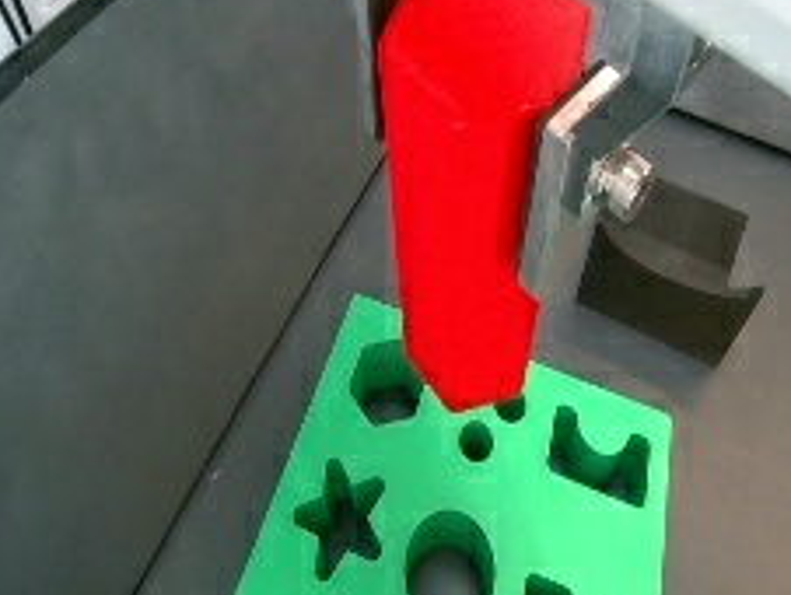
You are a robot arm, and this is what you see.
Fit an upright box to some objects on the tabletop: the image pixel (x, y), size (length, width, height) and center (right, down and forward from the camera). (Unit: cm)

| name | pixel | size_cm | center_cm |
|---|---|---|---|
| black curved block | [663, 274] | [11.8, 11.0, 6.5] | [22.8, -3.3, 44.3] |

